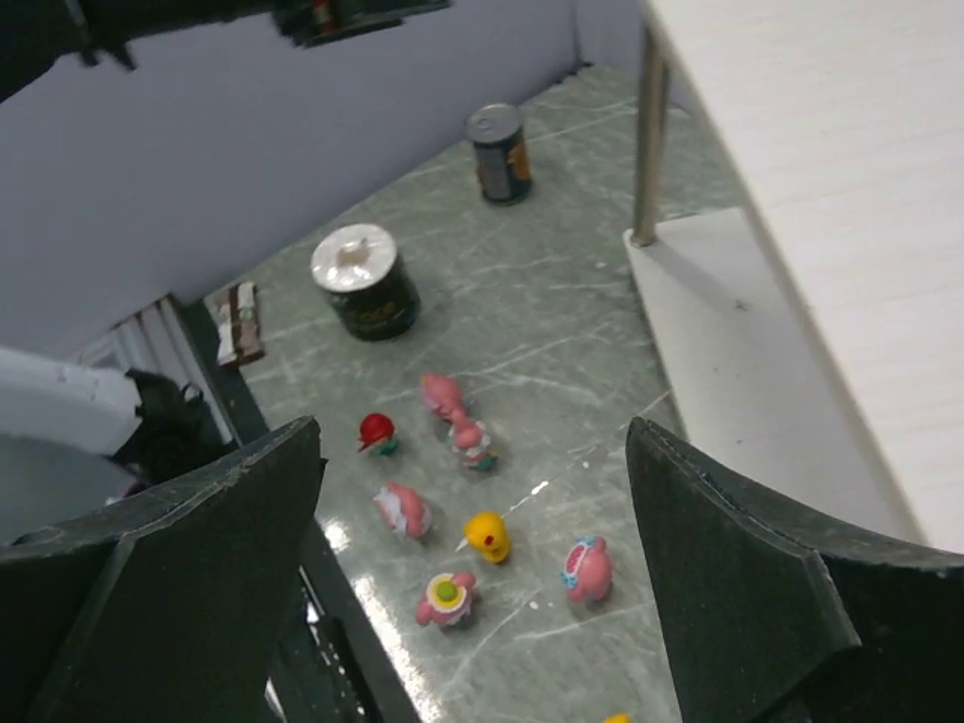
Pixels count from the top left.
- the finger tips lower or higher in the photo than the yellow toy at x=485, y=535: higher
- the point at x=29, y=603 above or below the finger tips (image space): below
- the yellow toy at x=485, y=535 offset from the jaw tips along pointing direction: 13 cm
